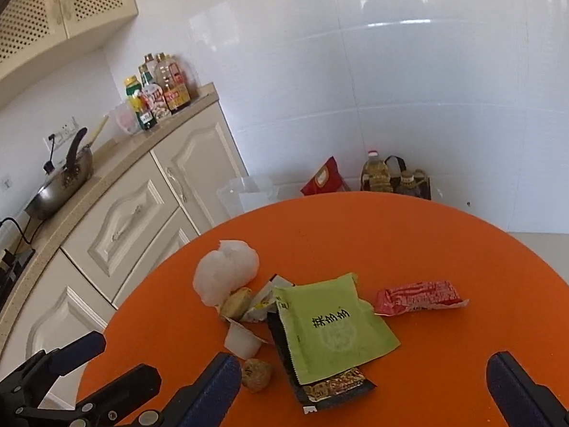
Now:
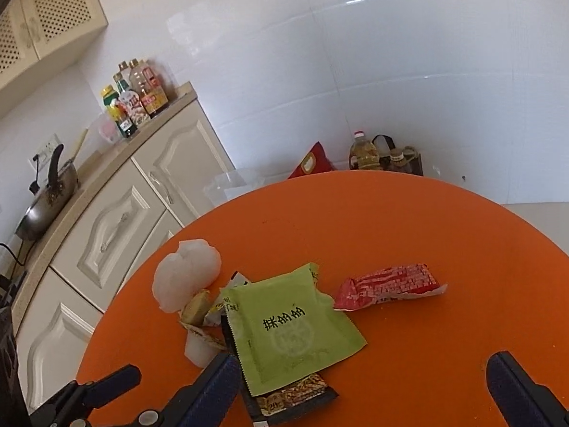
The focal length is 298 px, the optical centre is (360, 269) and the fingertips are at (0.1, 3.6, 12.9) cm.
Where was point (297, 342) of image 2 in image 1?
[342, 339]
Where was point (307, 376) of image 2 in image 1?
[349, 369]
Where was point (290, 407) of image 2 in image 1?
[334, 395]
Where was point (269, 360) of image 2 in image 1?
[317, 354]
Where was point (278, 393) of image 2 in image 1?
[324, 383]
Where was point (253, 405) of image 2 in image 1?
[300, 392]
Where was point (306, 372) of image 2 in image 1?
[348, 366]
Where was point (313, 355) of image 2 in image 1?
[355, 351]
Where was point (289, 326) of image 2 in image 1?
[335, 326]
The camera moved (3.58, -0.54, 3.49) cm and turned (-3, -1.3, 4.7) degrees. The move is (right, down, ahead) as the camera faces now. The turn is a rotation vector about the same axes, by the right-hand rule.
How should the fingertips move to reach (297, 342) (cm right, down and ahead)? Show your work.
Match in image 1: (342, 339)
Lens distortion: small
Without the rotation = (342, 339) rotated by (3, 1.3, -4.7) degrees = (354, 324)
Disparity in x = 354 - 297 = 57 px
Pixels from centre = 354 - 360 = -6 px
Depth = (focal length * move right - pixels from centre * move ahead) / disparity = (298 * 3.58 - (-6) * 3.49) / 57 = (1066.84 - (-20.94)) / 57 = 1087.78 / 57 = 19.1 cm
Right of the camera: about -4.2 cm
Down from the camera: about 4.8 cm
Offset = (right, down, depth) - fingertips = (-4.2, 4.8, 19.1) - (0.1, 3.6, 12.9) = (-4.3, 1.2, 6.2) cm
Between the fingers? no
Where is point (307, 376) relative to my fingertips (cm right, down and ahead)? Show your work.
Match in image 1: (349, 369)
Lens distortion: small
Without the rotation = (349, 369) rotated by (3, 1.3, -4.7) degrees = (363, 352)
Disparity in x = 363 - 307 = 56 px
Pixels from centre = 363 - 360 = 3 px
Depth = (focal length * move right - pixels from centre * move ahead) / disparity = (298 * 3.58 - 3 * 3.49) / 56 = (1066.84 - 10.47) / 56 = 1056.37 / 56 = 18.9 cm
Right of the camera: about -3.6 cm
Down from the camera: about 7.2 cm
Offset = (right, down, depth) - fingertips = (-3.6, 7.2, 18.9) - (0.1, 3.6, 12.9) = (-3.7, 3.6, 6.0) cm
Between the fingers? no
